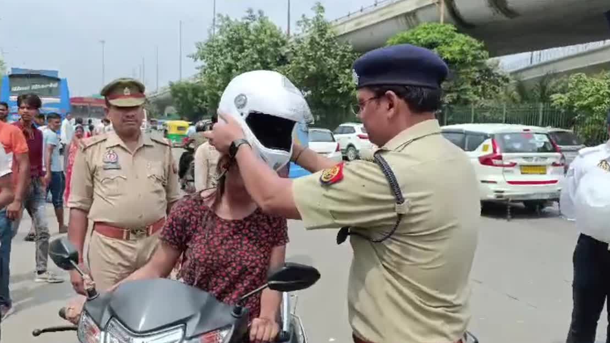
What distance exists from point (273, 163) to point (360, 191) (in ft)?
1.67

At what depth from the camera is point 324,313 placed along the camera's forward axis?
5043mm

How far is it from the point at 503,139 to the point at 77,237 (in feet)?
28.0

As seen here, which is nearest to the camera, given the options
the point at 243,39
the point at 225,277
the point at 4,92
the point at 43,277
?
the point at 225,277

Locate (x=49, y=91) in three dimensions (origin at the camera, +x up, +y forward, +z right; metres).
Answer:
(2.83, 21.31, -9.03)

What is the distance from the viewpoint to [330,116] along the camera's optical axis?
28.8m

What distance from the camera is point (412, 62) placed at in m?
1.68

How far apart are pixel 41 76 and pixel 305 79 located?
11.0 metres

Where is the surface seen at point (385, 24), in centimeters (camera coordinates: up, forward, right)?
(685, 2798, 374)

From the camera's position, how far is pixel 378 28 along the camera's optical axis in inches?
1121

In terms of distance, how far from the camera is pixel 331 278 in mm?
6137

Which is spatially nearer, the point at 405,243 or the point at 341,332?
the point at 405,243

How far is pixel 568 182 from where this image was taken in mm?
3827

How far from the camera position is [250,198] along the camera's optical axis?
2.20 m

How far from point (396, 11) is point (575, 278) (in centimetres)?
2501

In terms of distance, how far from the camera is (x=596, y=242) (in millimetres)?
3470

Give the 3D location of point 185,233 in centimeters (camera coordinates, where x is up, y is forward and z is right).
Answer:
(-23, 224, -44)

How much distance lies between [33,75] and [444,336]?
22.4m

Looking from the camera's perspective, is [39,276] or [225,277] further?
[39,276]

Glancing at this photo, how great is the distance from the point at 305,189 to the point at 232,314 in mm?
441

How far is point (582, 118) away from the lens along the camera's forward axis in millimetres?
14295

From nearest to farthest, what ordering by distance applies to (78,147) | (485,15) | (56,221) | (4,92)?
1. (78,147)
2. (56,221)
3. (4,92)
4. (485,15)

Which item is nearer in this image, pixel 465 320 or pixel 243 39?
pixel 465 320
